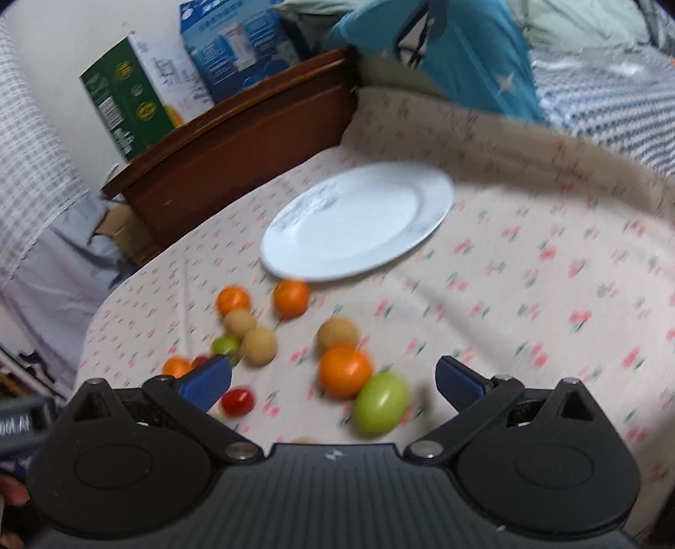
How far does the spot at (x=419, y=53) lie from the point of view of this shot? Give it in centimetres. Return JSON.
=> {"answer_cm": 25.9}
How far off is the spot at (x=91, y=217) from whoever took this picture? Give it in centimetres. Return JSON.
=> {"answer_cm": 58.7}
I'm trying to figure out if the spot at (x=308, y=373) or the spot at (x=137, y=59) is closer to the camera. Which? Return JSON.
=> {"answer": "spot at (x=308, y=373)"}
